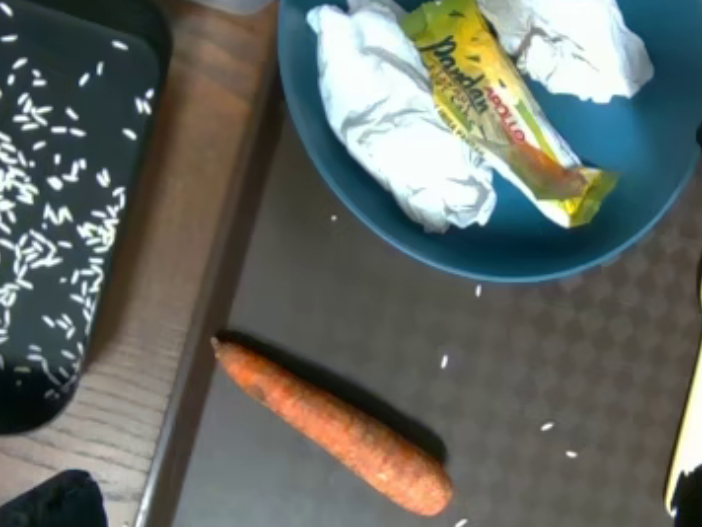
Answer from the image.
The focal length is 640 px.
From where this photo was taken, how far away is point 340,115 (centimetres)? Digits only.
29.4
From where this photo was taken, how far away is point 635,152 (centimetres)? Digits only.
31.3
From where this photo was taken, how far away is point 344,431 (centimetres)? Digits only.
28.7
From where this photo was taken, how far away is point 663,405 (centimetres)? Digits only.
33.5
From where this photo was taken, how far away is point 34,58 (centimetres)? Digits only.
29.0
